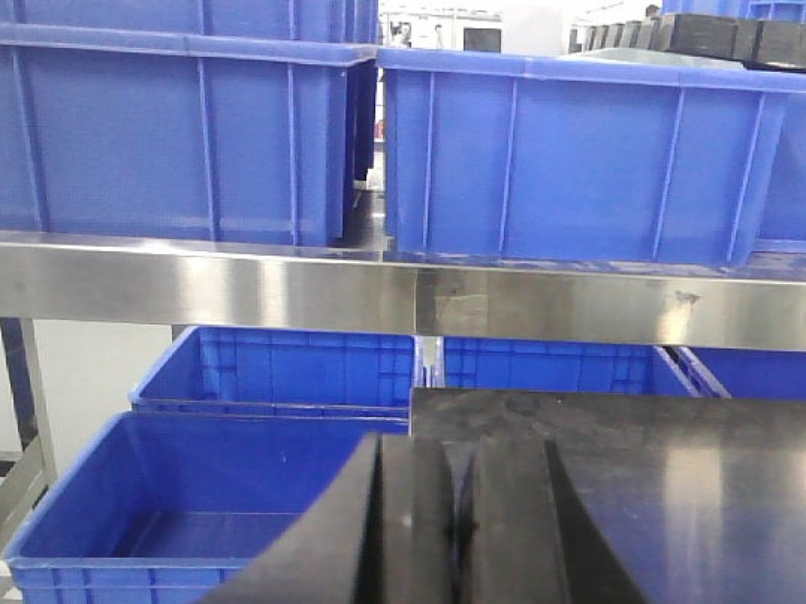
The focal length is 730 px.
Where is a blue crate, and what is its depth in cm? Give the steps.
Location: (118, 130)
Opposite edges: (164, 235), (176, 35)
Size in the image = √((176 − 164)² + (235 − 35)²) = 200 px
Actual size ≈ 15.1 cm
Distance = focal length × actual size ÷ size in the image = 730 × 15.1 ÷ 200 = 55.1 cm
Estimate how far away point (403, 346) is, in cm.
132.4
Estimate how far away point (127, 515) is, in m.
1.013
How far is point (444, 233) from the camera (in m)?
0.608
